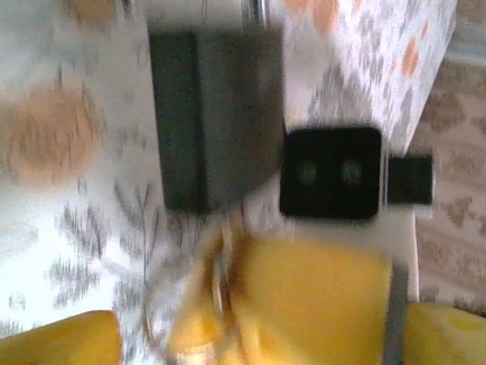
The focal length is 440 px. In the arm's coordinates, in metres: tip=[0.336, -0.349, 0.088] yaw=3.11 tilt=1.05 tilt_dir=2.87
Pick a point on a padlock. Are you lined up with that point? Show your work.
Padlock: at (215, 118)
Going straight down, the gripper lands at: (260, 328)
Error right in the image ≈ -0.003 m
Error up in the image ≈ 0.052 m
Image right, in the arm's axes = (cos(yaw), sin(yaw)) = (cos(3.11), sin(3.11)) = (-1.000, 0.032)
Image up, in the arm's axes = (-sin(yaw), cos(yaw)) = (-0.032, -1.000)
Move = error right · image right + error up · image up = -0.003 · (-1.000, 0.032) + 0.052 · (-0.032, -1.000) = (0.001, -0.052) m
Goal = tip + move = (0.336, -0.349) + (0.001, -0.052) = (0.337, -0.401) m
Length of the move = √(0.001² + (-0.052)²) = 0.052 m
Lined up (within 0.02 m)? 0.052 ≥ 0.02, so no
